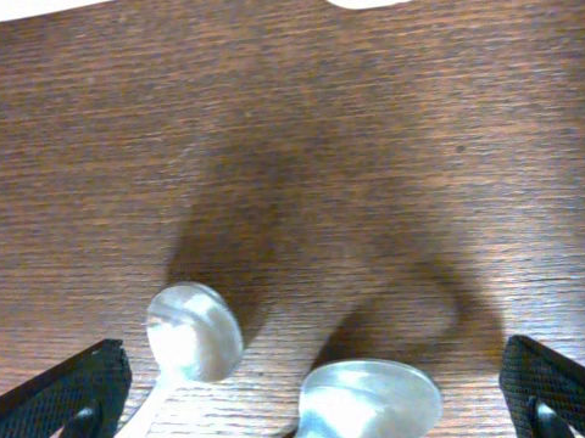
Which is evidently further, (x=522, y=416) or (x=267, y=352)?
(x=267, y=352)

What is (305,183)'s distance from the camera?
0.10 m

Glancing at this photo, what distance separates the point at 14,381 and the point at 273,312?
0.08 m

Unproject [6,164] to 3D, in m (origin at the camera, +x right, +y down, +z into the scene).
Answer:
(-0.079, -0.015, 0.114)

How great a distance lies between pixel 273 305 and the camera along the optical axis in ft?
0.35

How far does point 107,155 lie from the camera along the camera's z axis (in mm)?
109

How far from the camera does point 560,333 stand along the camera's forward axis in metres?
0.09

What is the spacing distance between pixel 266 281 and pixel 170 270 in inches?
1.05

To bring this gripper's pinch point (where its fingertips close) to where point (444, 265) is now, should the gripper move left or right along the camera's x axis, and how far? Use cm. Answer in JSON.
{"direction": "right", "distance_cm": 3.2}

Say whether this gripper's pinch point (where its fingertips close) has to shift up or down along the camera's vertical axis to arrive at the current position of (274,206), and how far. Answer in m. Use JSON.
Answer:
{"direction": "up", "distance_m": 0.037}

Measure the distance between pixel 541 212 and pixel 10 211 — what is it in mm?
141

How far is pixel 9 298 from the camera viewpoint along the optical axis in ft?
0.39

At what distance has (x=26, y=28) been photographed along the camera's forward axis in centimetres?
10.8

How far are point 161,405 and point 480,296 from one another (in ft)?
0.31

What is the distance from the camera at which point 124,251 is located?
0.365ft

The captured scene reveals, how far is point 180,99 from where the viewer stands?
103mm

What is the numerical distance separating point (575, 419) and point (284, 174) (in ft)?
0.26

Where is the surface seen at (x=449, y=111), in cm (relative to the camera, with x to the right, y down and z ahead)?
(3.7, -2.6, 9.1)

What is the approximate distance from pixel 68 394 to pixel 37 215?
59 mm

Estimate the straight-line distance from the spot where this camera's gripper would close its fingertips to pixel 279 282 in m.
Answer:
0.02

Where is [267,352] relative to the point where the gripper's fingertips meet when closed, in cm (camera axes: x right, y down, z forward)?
(-1.2, 0.2, 1.2)

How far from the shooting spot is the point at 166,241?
0.356ft

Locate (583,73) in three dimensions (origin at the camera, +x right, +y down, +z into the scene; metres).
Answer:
(0.066, -0.033, 0.085)
